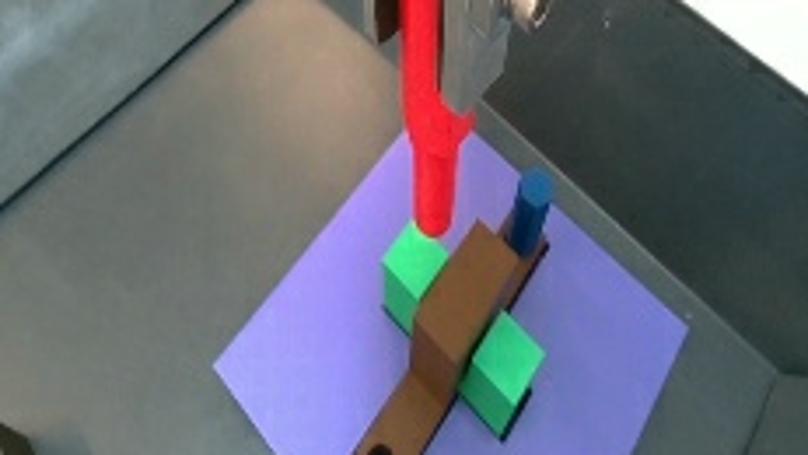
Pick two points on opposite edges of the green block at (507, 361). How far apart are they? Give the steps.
True span: about 5.2 cm
Opposite edges: (479, 412), (524, 333)
Span in pixels = sqrt((524 - 479)^2 + (412 - 333)^2) = 91 px
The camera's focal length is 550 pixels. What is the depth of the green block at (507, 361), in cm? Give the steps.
Depth = focal length * true span / span in pixels = 550 * 5.2 / 91 = 31.4 cm
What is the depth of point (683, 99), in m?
0.373
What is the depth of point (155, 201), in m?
0.470
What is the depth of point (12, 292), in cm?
43.4
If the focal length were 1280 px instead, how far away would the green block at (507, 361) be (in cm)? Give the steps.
Depth = focal length * true span / span in pixels = 1280 * 5.2 / 91 = 73.1 cm
